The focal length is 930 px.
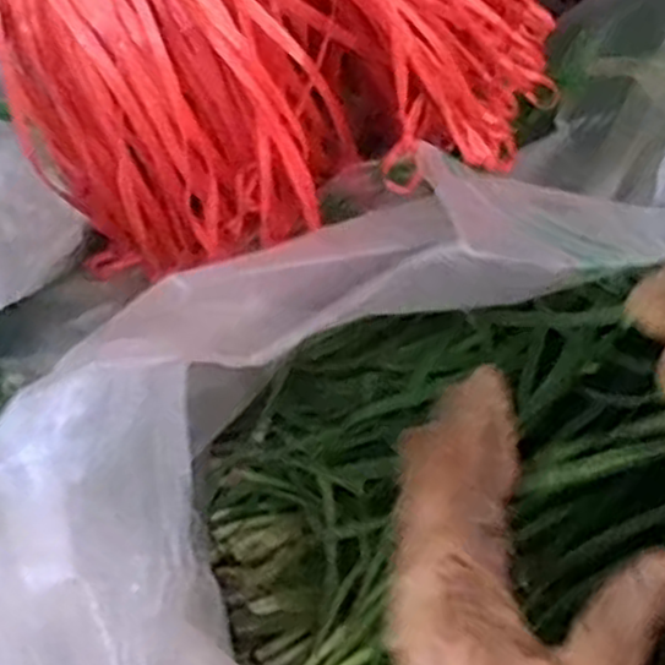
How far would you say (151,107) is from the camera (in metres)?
0.40

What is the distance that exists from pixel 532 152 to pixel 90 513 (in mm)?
321

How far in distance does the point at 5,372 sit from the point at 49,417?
1.047ft

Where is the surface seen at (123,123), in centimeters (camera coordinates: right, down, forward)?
(-9.4, -9.5, 41.6)

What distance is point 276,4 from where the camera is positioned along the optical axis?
0.39 meters

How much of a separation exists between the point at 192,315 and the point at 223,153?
0.13 m

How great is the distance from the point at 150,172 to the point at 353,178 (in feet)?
0.32

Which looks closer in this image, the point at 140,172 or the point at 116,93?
the point at 116,93

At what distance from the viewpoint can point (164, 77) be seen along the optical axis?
1.264 feet

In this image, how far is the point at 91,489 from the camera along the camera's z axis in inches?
10.78

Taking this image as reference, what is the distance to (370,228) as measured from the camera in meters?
0.41

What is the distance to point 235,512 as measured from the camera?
1.850ft

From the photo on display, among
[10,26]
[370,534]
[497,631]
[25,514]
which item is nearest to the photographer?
[25,514]

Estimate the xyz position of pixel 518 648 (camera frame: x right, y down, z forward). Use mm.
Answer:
(59, 99, 303)

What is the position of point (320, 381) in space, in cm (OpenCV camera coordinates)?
(-0.7, 3.0, 57.9)

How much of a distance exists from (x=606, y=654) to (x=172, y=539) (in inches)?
5.27

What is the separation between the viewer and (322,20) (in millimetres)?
393

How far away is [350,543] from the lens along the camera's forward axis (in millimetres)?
494

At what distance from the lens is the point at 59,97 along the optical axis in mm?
416

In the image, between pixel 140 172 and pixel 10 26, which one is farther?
pixel 140 172

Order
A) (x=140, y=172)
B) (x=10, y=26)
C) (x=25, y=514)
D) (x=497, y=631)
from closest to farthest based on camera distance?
(x=25, y=514)
(x=497, y=631)
(x=10, y=26)
(x=140, y=172)

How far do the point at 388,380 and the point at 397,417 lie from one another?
0.076ft

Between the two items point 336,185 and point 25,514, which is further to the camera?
point 336,185
